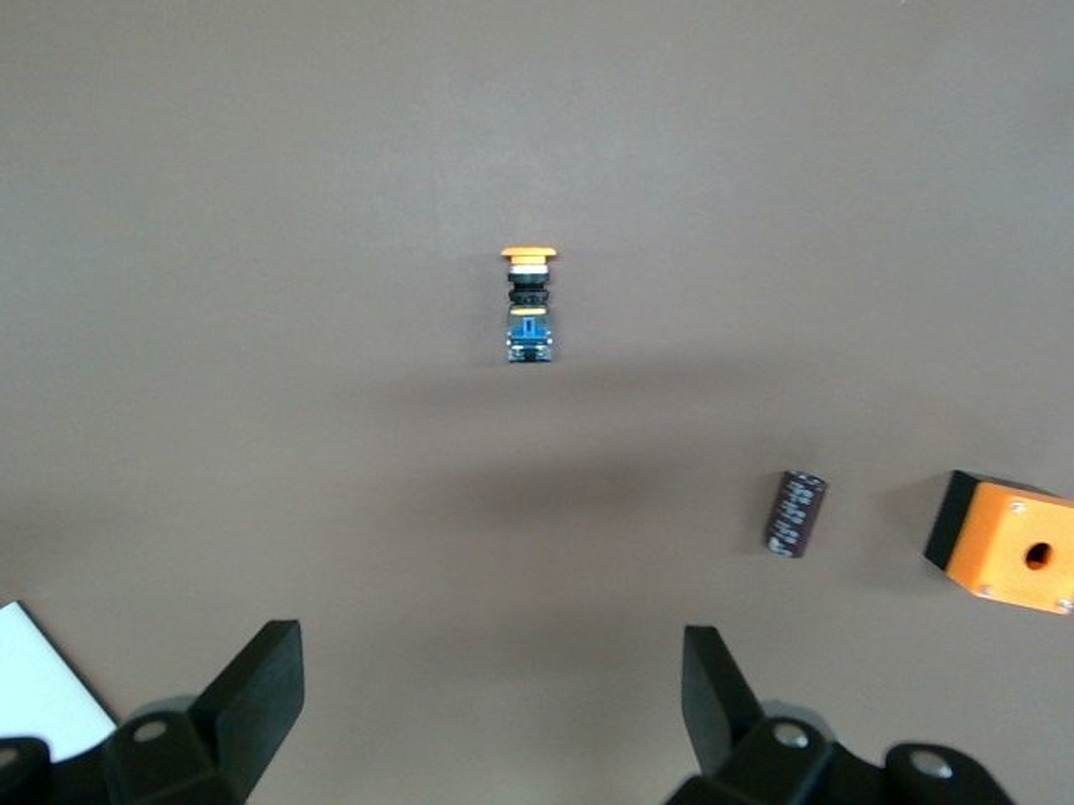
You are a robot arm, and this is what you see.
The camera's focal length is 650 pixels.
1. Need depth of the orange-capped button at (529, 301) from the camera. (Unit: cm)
Estimated at 45.1cm.
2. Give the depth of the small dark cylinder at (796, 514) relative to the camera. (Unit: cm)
It's about 49.2cm away.
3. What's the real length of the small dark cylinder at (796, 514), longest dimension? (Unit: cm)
It's about 6.6cm long.
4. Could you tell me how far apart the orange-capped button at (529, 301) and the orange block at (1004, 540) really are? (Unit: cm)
I get 37.5cm.
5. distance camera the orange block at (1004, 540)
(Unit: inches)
17.9in.
